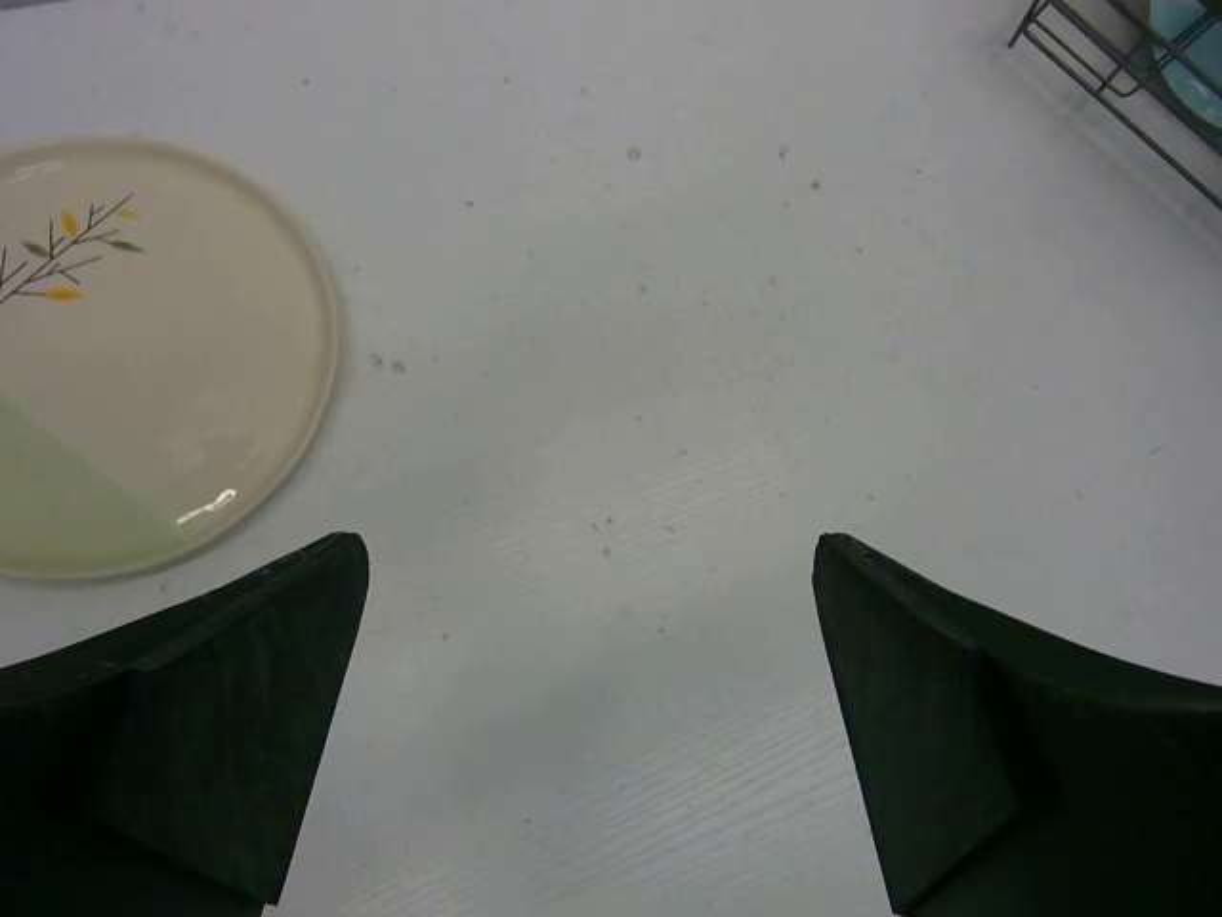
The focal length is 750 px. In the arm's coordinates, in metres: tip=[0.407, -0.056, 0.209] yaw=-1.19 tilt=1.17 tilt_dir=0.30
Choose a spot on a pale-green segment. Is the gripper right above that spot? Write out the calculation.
Pale-green segment: pixel (54, 507)
Where the gripper would land: (527, 625)
Error right in the picture ~ -0.206 m
Error up in the picture ~ 0.048 m
Picture right, in the arm's axes = (cos(yaw), sin(yaw)) = (cos(-1.19), sin(-1.19)) = (0.372, -0.928)
Picture up, in the arm's axes = (-sin(yaw), cos(yaw)) = (0.928, 0.372)
Move = error right * picture right + error up * picture up = -0.206 * (0.372, -0.928) + 0.048 * (0.928, 0.372) = (-0.032, 0.209) m
Goal = tip + move = (0.407, -0.056) + (-0.032, 0.209) = (0.375, 0.153) m
Length of the move = sqrt((-0.032)**2 + 0.209**2) = 0.211 m
Lined up (within 0.02 m)? 0.211 >= 0.02, so no
